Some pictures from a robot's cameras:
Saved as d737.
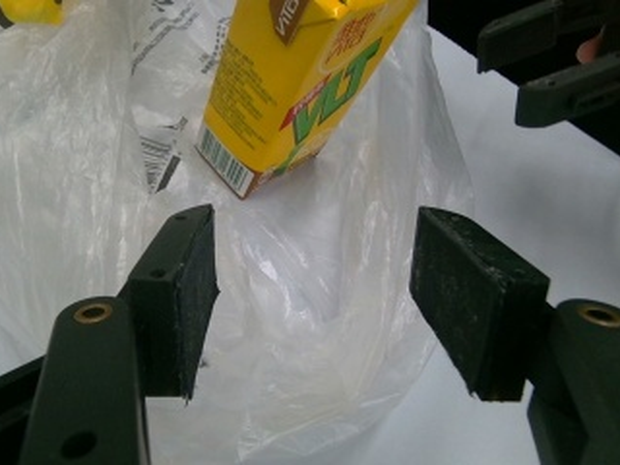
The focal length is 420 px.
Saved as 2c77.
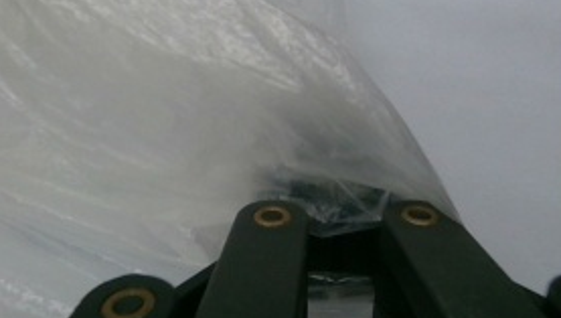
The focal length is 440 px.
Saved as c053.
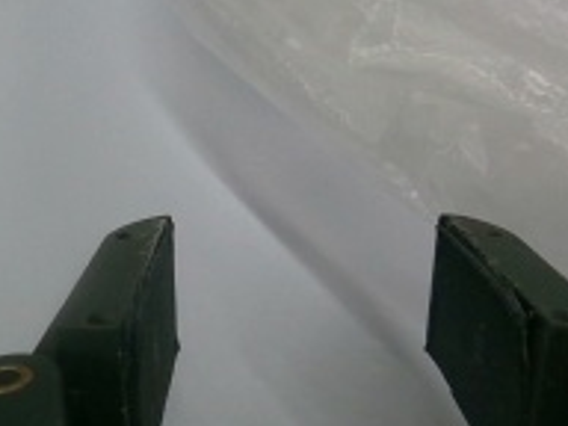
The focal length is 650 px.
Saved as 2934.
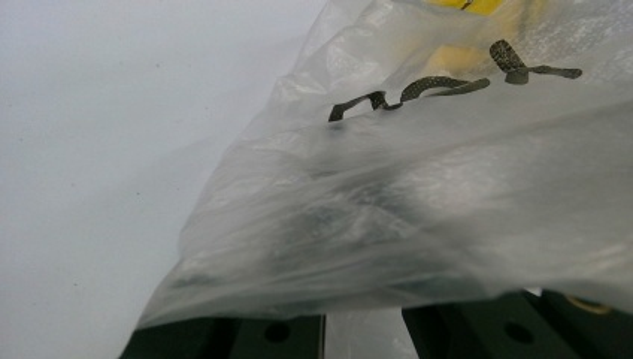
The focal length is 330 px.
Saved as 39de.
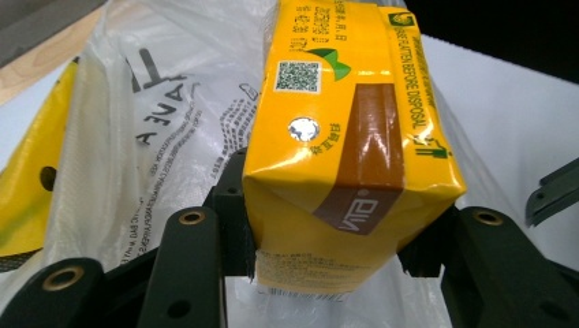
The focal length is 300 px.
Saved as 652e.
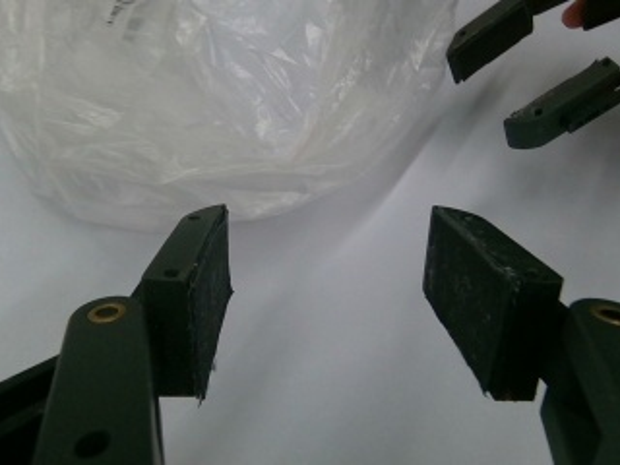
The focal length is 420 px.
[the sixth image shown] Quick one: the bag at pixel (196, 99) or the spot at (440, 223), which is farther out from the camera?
the bag at pixel (196, 99)
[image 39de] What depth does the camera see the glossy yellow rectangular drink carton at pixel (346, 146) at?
About 2.4 in from the camera.
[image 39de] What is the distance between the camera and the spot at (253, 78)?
Its depth is about 8.2 in.
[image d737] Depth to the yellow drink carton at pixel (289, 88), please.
The camera is 6.3 in from the yellow drink carton at pixel (289, 88).
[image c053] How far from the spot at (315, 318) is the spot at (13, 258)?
The distance is about 2.8 in.
